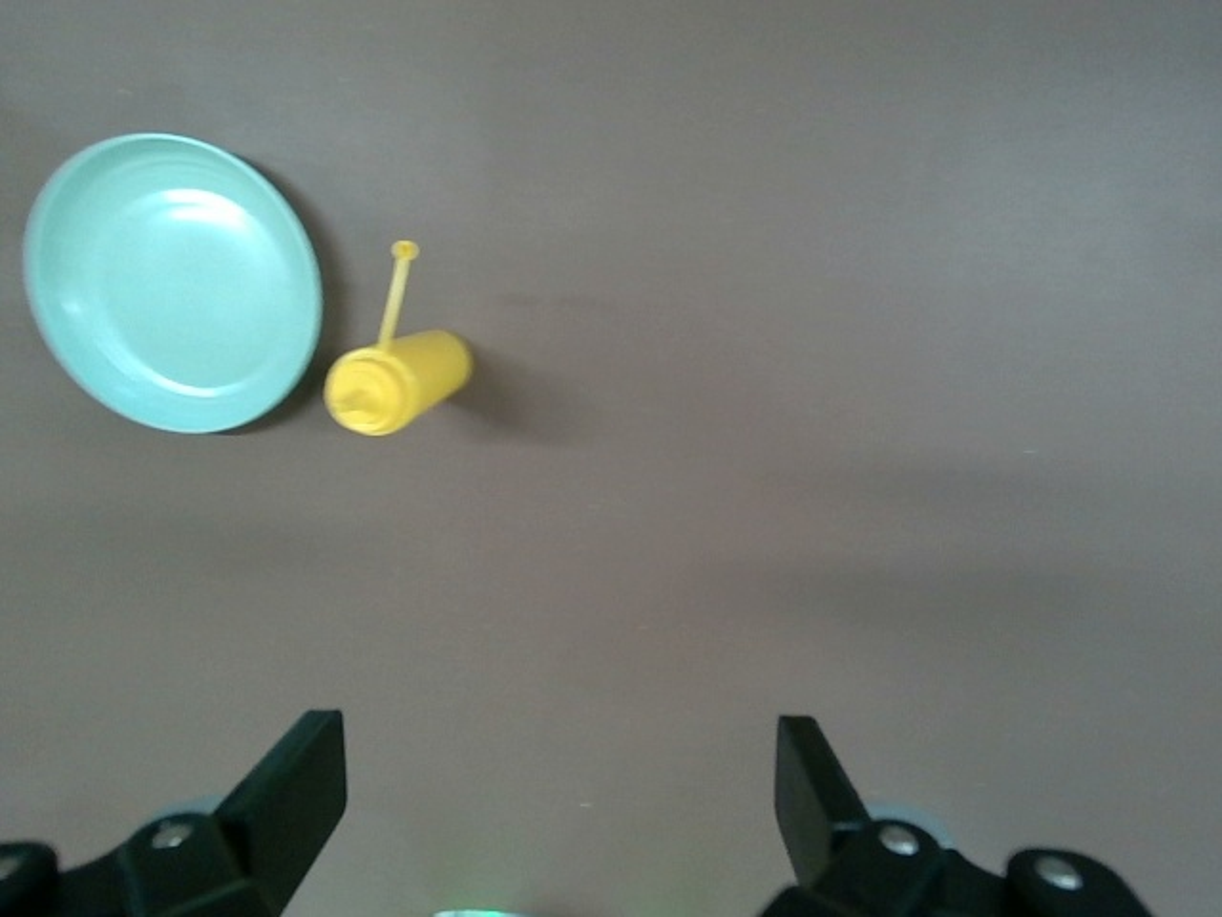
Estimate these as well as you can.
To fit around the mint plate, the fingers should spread 205 mm.
